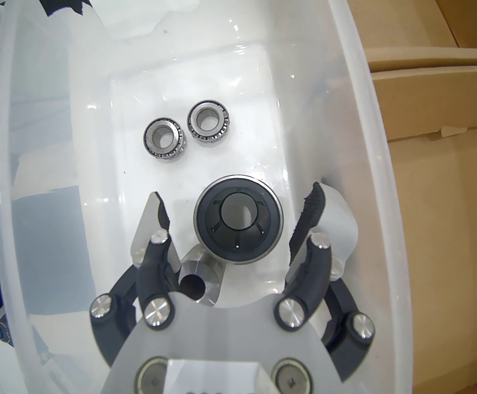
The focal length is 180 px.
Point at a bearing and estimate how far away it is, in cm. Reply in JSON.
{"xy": [209, 110], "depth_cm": 15.9}
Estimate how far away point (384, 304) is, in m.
0.07
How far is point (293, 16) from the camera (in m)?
0.11
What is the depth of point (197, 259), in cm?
12.7
